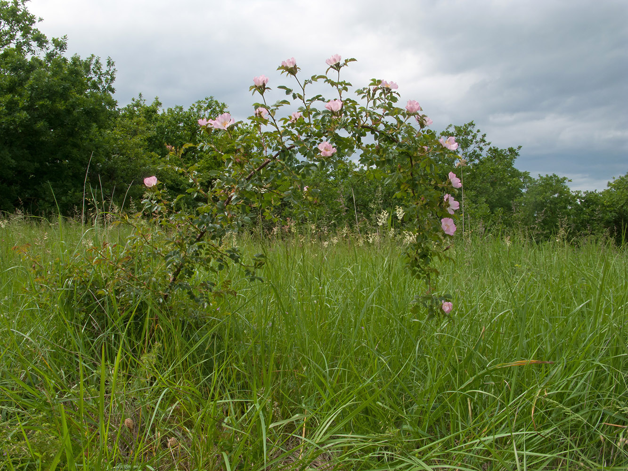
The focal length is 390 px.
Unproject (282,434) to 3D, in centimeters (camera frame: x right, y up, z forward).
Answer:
(-12, -76, 150)

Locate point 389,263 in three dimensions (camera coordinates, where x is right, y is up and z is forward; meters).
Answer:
(0.49, -0.18, 2.52)

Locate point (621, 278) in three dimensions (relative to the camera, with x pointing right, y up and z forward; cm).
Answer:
(235, -33, 300)

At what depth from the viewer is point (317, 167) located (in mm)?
1606

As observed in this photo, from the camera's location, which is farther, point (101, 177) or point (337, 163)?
point (101, 177)

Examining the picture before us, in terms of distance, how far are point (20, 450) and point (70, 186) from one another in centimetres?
1367

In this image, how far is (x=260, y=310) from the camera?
197 centimetres

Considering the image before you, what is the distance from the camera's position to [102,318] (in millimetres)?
2027

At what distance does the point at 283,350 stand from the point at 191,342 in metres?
0.46

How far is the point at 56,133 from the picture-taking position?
41.3 feet

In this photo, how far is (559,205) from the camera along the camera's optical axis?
7602 mm

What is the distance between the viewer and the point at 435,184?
1.72 m

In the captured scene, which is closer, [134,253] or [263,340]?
[263,340]

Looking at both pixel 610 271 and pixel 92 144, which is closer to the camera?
pixel 610 271

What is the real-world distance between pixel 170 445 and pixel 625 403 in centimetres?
183

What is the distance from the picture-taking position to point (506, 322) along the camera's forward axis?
203cm

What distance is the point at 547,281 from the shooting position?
2.74m

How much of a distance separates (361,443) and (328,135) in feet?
3.81

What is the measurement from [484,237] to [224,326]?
155 inches

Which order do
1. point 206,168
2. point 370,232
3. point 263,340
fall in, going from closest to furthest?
point 263,340 → point 370,232 → point 206,168

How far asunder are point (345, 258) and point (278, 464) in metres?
2.14

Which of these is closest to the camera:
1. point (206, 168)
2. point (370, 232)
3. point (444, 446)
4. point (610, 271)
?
point (444, 446)

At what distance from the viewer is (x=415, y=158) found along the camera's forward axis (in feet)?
5.43
